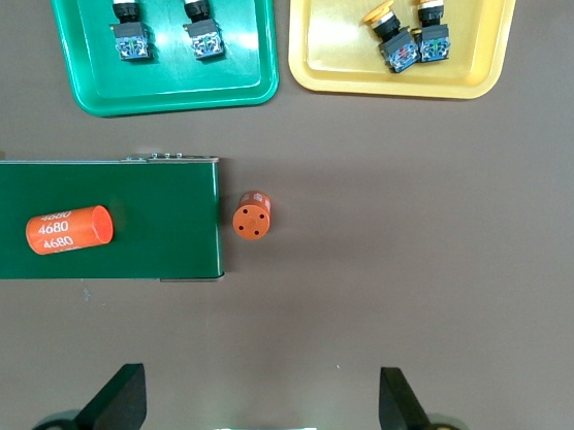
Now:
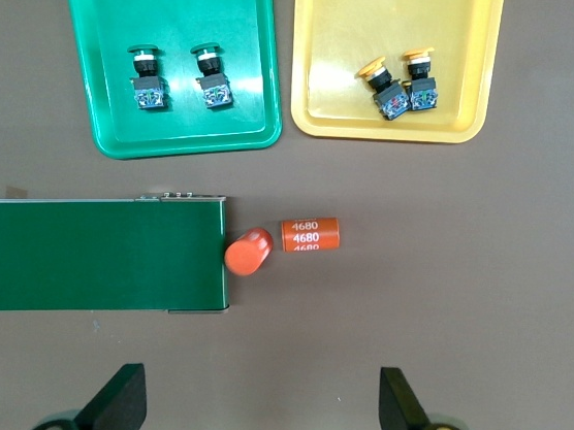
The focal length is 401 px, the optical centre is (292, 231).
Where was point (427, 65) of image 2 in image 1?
[440, 10]
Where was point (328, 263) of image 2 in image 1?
[329, 228]
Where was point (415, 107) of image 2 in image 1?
[425, 58]
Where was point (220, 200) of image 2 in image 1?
[212, 161]
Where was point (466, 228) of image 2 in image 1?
[474, 191]
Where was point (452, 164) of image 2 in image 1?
[463, 122]
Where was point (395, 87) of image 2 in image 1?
[404, 35]
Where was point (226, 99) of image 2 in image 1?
[217, 49]
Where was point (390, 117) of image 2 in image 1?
[397, 69]
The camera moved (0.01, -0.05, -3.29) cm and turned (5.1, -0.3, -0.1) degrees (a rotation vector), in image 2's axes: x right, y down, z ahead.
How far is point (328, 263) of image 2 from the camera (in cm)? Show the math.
Match in image 1: (329, 228)
Lens distortion: small
With the camera's turn undone = (329, 228) rotated by (-5.1, 0.3, 0.1) degrees = (331, 264)
Disparity in x = 331 - 328 = 3 px, too small to triangulate
Estimated depth: about 61.1 cm
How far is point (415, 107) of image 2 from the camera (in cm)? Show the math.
Match in image 1: (425, 58)
Lens distortion: small
With the camera's turn undone = (425, 58) rotated by (-5.1, 0.3, 0.1) degrees = (423, 99)
Disparity in x = 423 - 415 = 8 px, too small to triangulate
Estimated depth: about 53.9 cm
